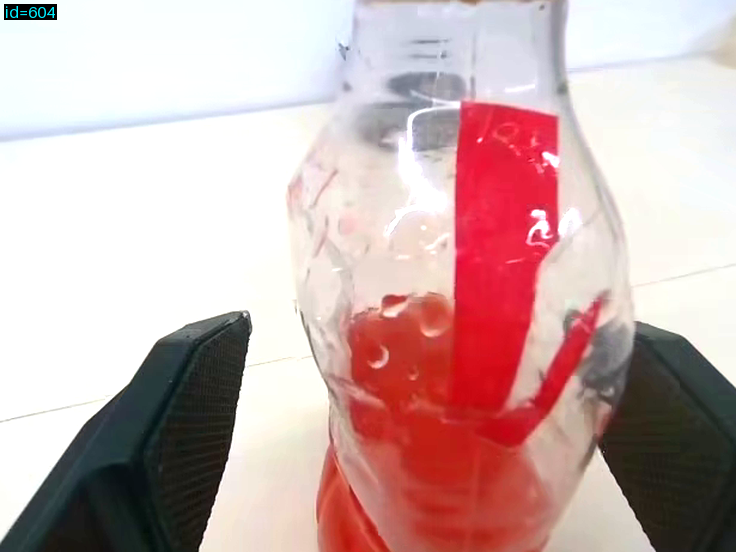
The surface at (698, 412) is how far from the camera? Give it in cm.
6.4 cm.
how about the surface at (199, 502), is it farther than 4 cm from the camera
Yes.
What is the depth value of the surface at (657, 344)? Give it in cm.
7.5 cm.
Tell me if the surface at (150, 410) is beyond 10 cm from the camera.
No.
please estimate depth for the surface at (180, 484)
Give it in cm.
6.5 cm.
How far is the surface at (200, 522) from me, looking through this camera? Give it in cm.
7.1 cm.
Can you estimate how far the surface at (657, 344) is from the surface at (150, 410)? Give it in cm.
7.7 cm.
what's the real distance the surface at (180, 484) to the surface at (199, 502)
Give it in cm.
0.8 cm.
